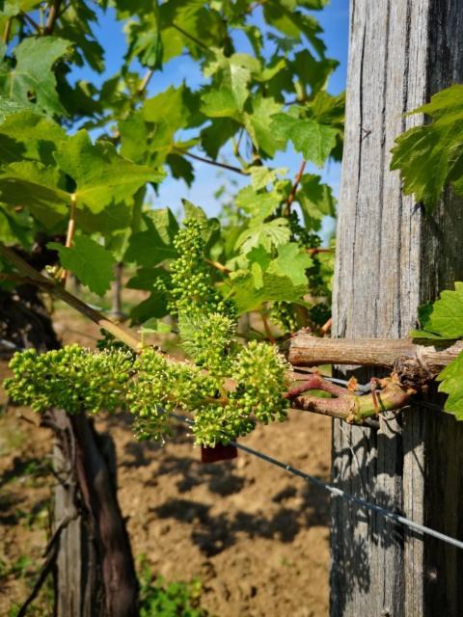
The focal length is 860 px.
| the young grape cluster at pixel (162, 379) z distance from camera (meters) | 0.483 |
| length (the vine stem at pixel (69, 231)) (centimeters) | 6.5 |
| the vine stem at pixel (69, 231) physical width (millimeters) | 5 |
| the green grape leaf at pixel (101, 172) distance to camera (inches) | 23.2 |
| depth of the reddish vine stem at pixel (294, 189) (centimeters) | 67.8 |
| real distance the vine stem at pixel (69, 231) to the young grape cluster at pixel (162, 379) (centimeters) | 16.6 |
